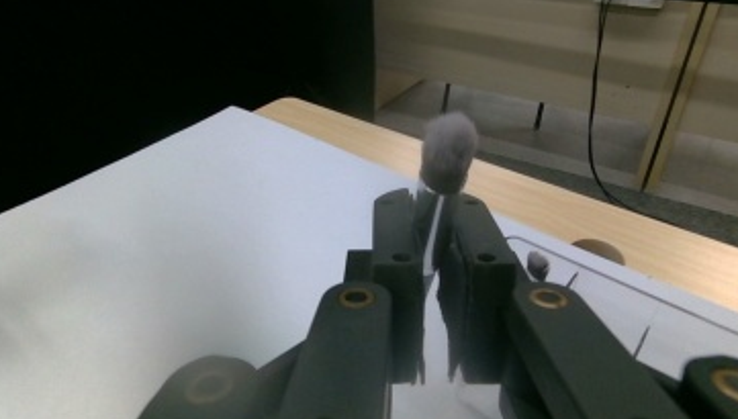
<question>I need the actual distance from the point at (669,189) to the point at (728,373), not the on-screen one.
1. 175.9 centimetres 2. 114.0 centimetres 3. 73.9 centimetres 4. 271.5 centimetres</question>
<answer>1</answer>
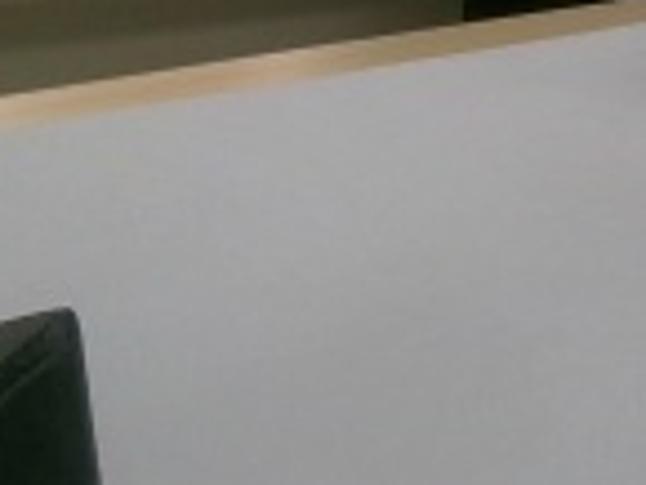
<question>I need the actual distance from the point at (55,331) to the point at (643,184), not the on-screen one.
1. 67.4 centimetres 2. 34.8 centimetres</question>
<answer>2</answer>
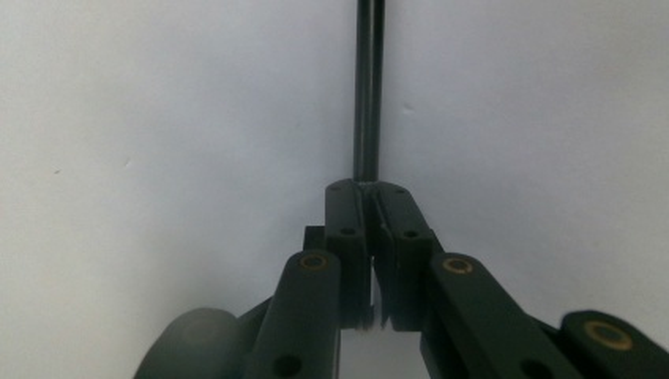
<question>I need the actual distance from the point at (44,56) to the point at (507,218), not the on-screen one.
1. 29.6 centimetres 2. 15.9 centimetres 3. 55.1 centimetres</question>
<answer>2</answer>
